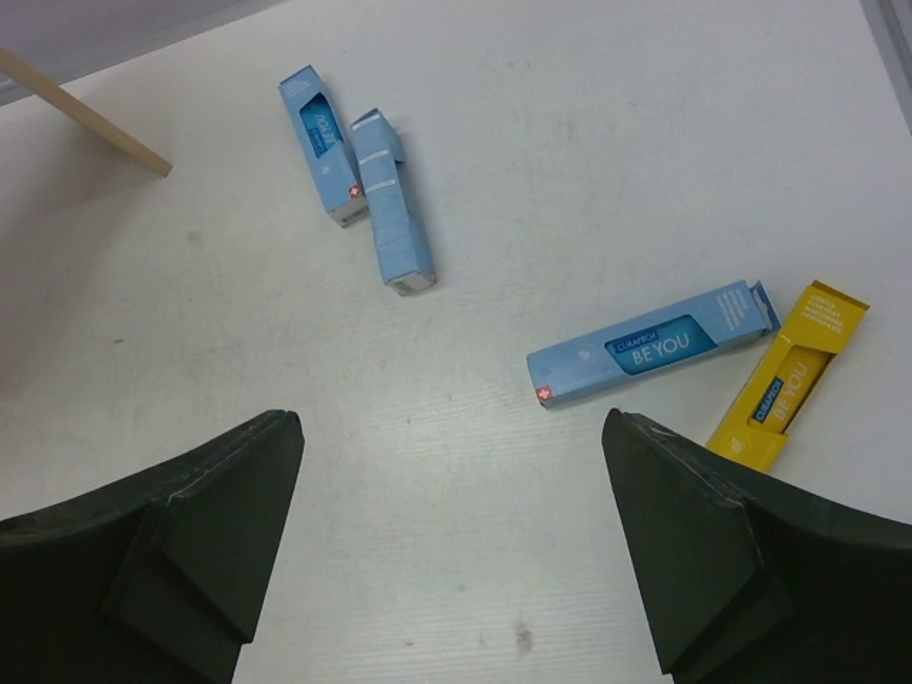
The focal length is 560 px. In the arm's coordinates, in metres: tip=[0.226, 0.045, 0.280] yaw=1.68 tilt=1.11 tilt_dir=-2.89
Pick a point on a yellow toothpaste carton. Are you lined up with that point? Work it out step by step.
Yellow toothpaste carton: at (821, 324)
Where the gripper would land if lowered straight down: (553, 447)
Offset right in the picture ≈ 0.176 m
Offset up in the picture ≈ 0.073 m
Picture right, in the arm's axes = (cos(yaw), sin(yaw)) = (cos(1.68), sin(1.68)) = (-0.109, 0.994)
Picture up, in the arm's axes = (-sin(yaw), cos(yaw)) = (-0.994, -0.109)
Move = offset right × picture right + offset up × picture up = 0.176 × (-0.109, 0.994) + 0.073 × (-0.994, -0.109) = (-0.092, 0.167) m
Target = tip + move = (0.226, 0.045) + (-0.092, 0.167) = (0.134, 0.212) m
Length of the move = √((-0.092)² + 0.167²) = 0.191 m
Lined up (within 0.02 m)? 0.191 ≥ 0.02, so no
